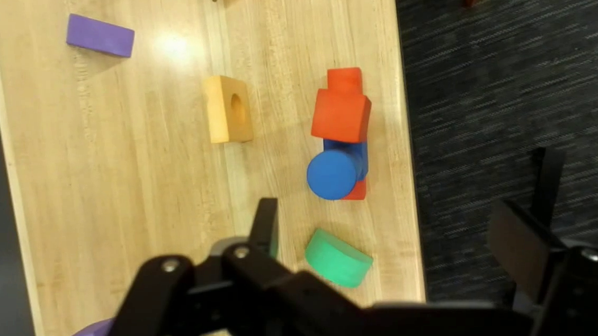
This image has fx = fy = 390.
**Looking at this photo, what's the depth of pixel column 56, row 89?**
Roughly 576 millimetres.

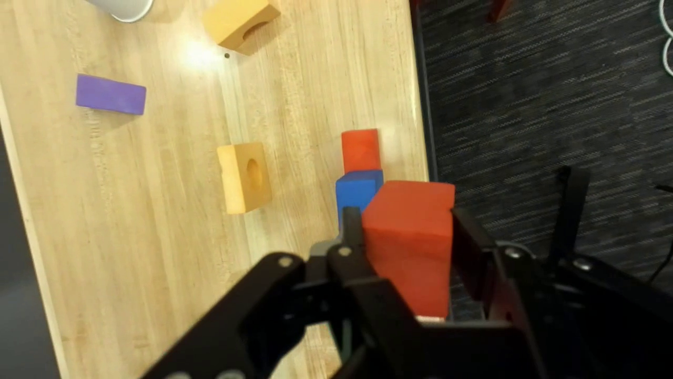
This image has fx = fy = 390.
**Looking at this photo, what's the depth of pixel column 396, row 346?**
Roughly 77 millimetres.

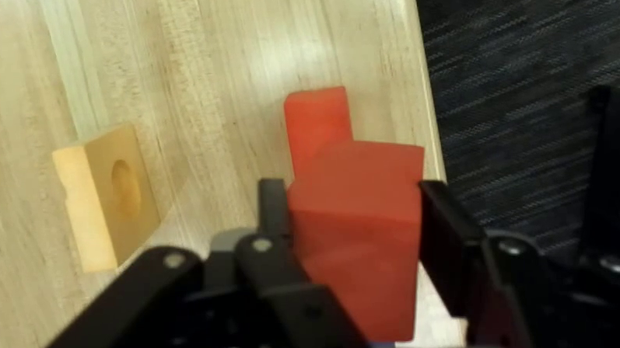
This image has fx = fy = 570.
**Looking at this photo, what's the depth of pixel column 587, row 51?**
Roughly 1294 millimetres.

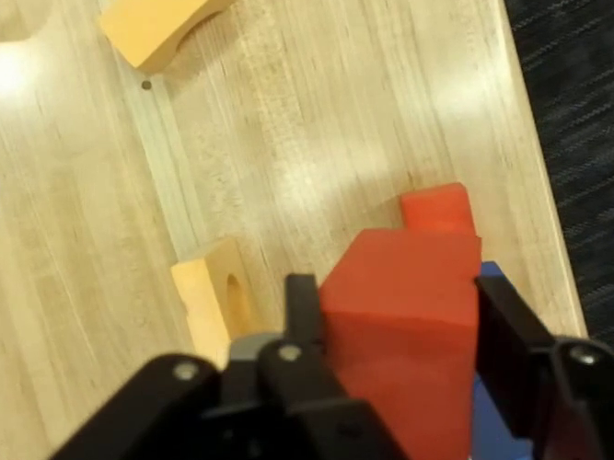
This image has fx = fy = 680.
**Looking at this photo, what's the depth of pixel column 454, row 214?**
Roughly 377 millimetres.

